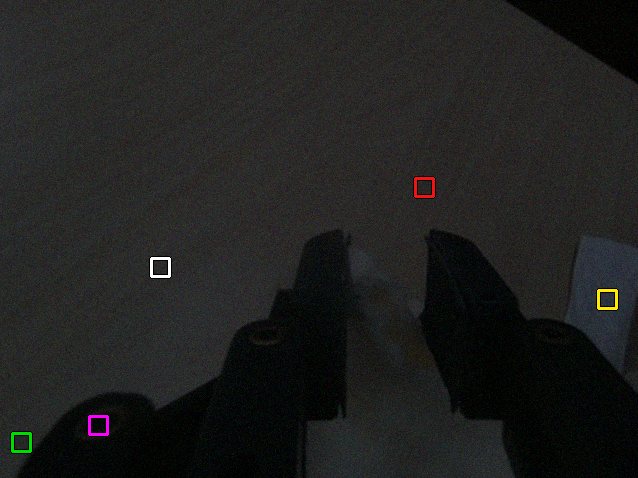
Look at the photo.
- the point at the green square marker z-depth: 11.5 centimetres
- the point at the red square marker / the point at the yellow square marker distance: 10.6 centimetres
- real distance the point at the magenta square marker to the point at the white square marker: 9.9 centimetres
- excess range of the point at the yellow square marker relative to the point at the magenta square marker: 14.6 centimetres
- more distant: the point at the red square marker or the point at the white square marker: the point at the red square marker
